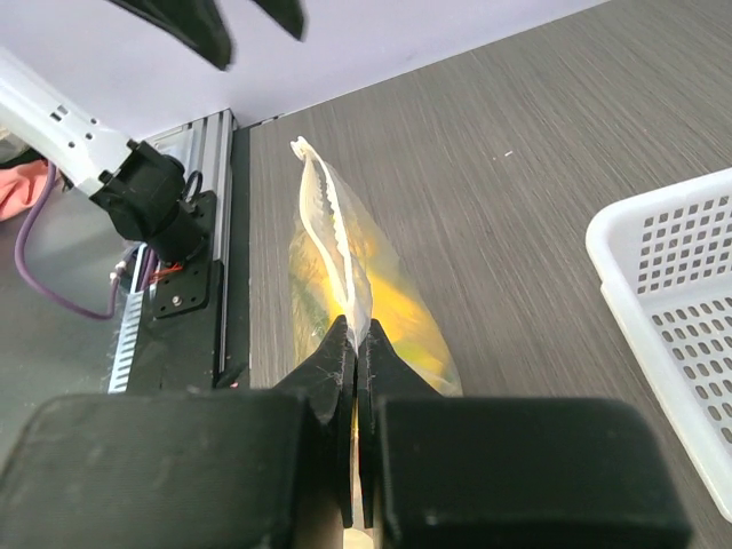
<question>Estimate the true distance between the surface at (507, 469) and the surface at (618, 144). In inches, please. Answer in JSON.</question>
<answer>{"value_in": 21.7}</answer>
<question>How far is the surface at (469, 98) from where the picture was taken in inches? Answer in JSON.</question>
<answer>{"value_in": 23.8}</answer>
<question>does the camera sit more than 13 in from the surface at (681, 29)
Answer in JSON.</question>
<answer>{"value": true}</answer>
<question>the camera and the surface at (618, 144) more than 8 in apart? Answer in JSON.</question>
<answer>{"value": true}</answer>
